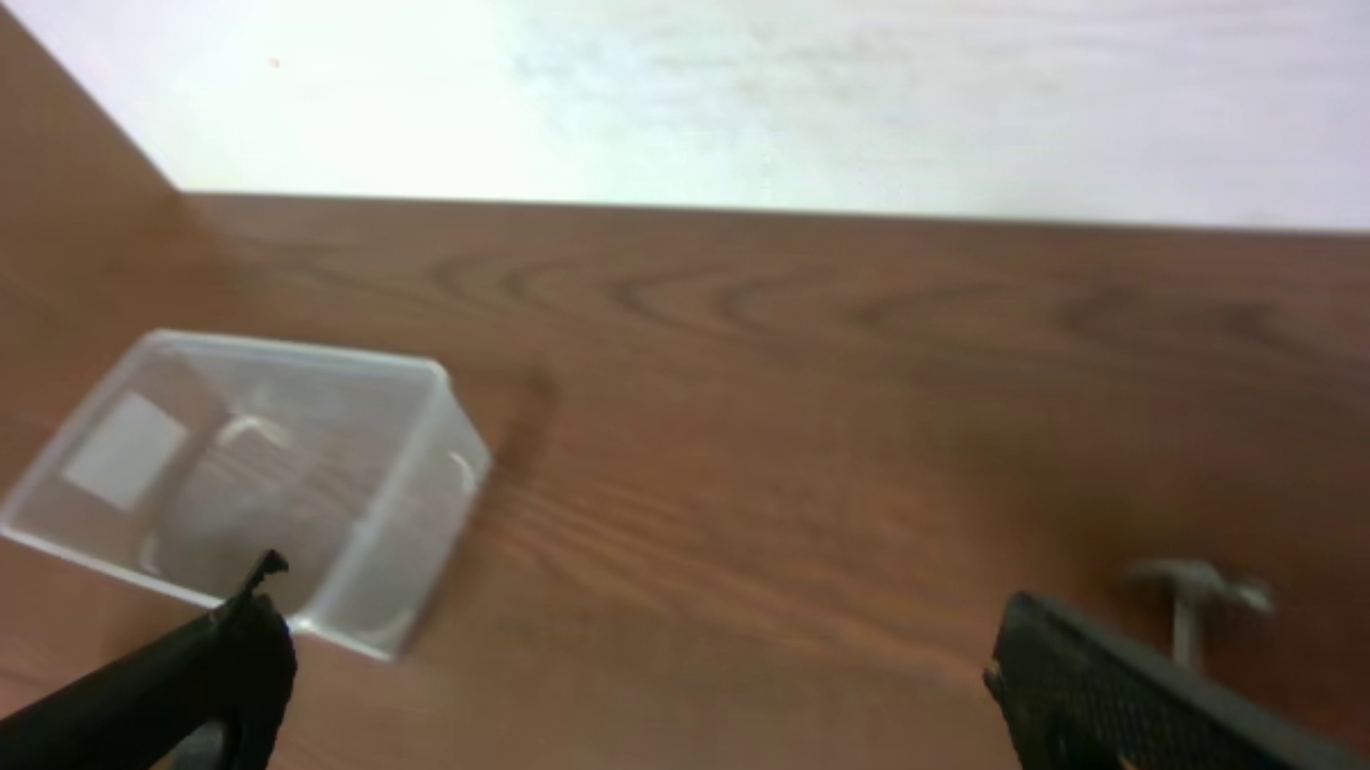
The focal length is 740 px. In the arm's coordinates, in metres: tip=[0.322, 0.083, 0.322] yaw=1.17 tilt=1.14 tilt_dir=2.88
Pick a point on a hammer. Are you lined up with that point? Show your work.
Hammer: at (1200, 589)
Where the gripper would land if lowered straight down: below the image
Offset right in the image ≈ 0.193 m
Offset up in the image ≈ 0.121 m
Image right, in the arm's axes = (cos(yaw), sin(yaw)) = (cos(1.17), sin(1.17)) = (0.390, 0.921)
Image up, in the arm's axes = (-sin(yaw), cos(yaw)) = (-0.921, 0.390)
Move = offset right × image right + offset up × image up = 0.193 × (0.390, 0.921) + 0.121 × (-0.921, 0.390) = (-0.036, 0.225) m
Target = tip + move = (0.322, 0.083) + (-0.036, 0.225) = (0.286, 0.308) m
Distance to move = √((-0.036)² + 0.225²) = 0.228 m
Lined up (within 0.02 m)? 0.228 ≥ 0.02, so no
